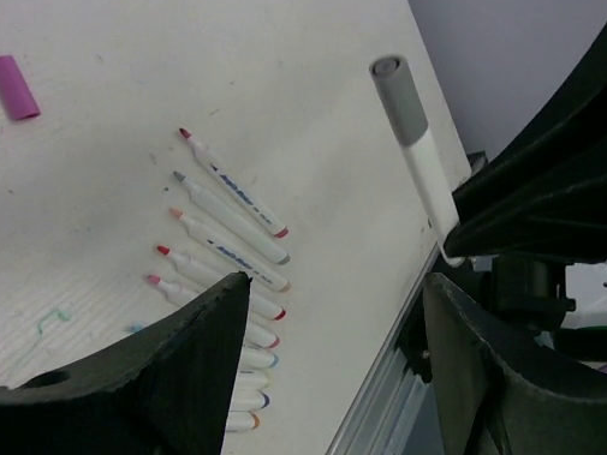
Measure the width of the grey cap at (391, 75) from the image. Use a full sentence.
The breadth of the grey cap at (391, 75) is about 1.1 cm.
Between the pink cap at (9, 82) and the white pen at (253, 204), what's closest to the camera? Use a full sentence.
Comparing the pink cap at (9, 82) and the white pen at (253, 204), the smaller distance from the camera belongs to the pink cap.
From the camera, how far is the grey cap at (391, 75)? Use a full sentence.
The estimated depth of the grey cap at (391, 75) from the camera is 13.9 cm.
